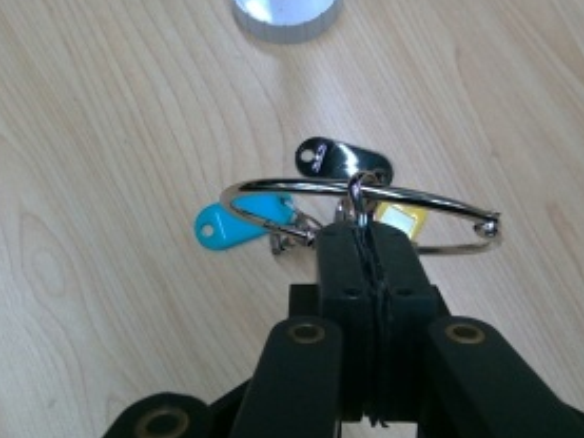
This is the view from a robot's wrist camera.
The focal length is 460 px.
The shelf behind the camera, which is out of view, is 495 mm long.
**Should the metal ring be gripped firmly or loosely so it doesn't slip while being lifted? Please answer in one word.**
Firmly

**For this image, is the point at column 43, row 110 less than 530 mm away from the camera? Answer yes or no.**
Yes

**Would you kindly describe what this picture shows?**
A black gripper is holding a metal ring with colored tags over a light wood-grain surface, with part of a round silvery object at the top.

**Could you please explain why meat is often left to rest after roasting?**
Resting helps the meat keep its juices when it is cut.

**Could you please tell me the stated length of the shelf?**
495 mm

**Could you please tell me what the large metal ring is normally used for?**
It is normally used to hold keys or tags together.

